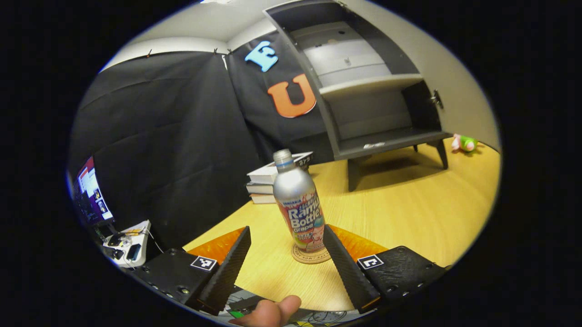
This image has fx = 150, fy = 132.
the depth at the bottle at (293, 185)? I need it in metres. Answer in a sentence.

From the lens, the bottle at (293, 185) is about 0.187 m away.

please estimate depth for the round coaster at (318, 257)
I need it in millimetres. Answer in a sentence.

Seen from the camera, the round coaster at (318, 257) lies at a depth of 207 mm.

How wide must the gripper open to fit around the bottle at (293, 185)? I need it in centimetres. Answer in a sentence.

The bottle at (293, 185) measures 5.8 cm across.

